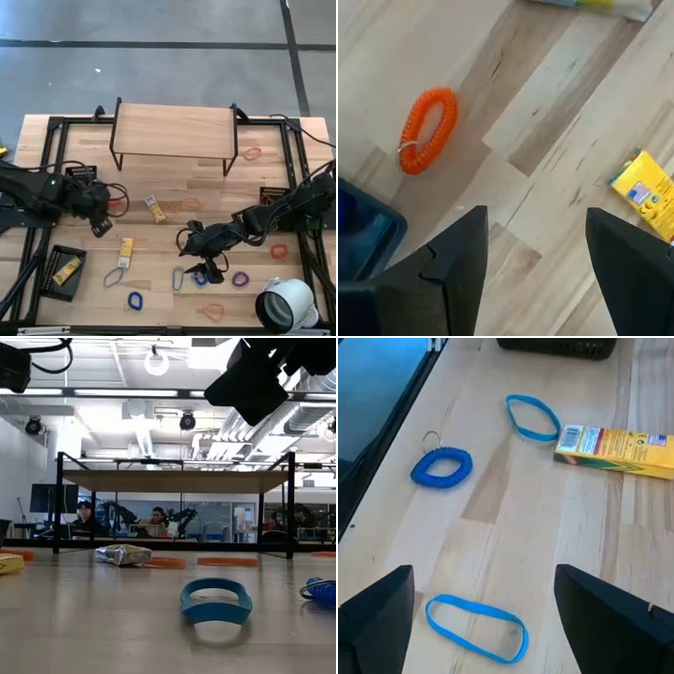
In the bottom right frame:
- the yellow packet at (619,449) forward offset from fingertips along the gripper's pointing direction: 0.178 m.
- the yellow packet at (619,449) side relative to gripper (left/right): Right.
